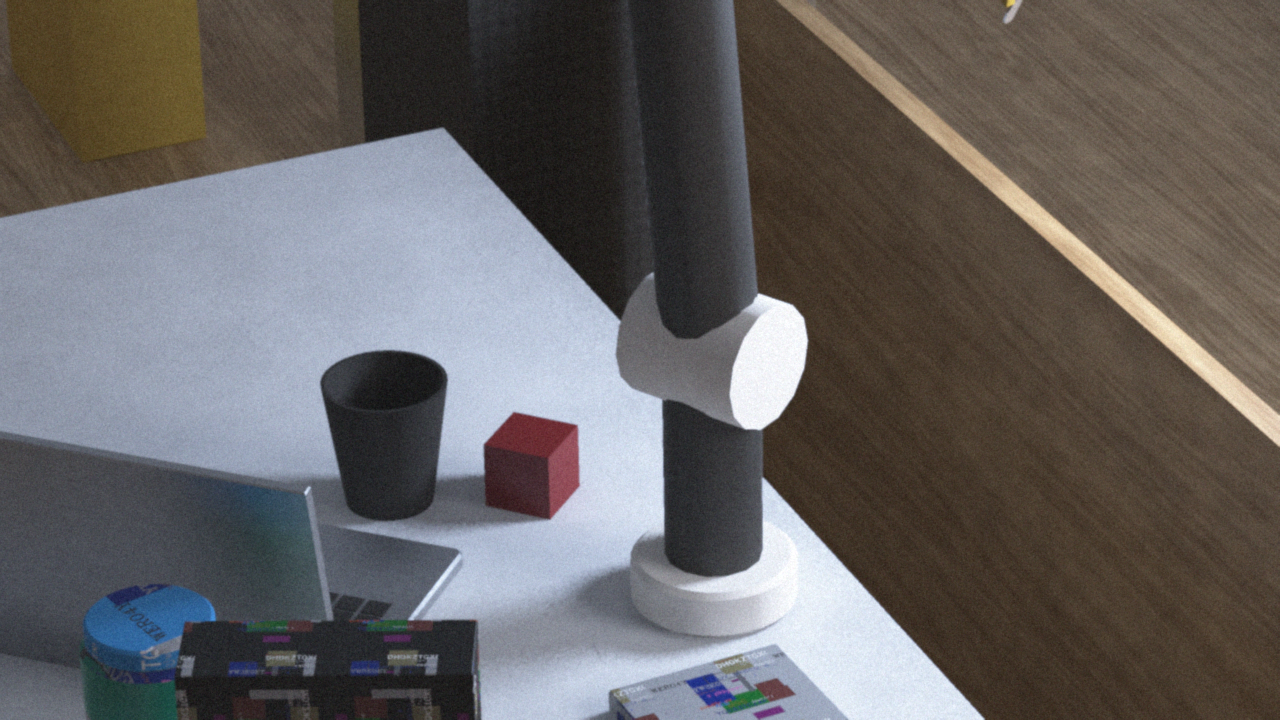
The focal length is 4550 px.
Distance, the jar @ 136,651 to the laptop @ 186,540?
0.13 metres
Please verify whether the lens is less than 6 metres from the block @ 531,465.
Yes
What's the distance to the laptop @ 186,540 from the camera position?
2.85 metres
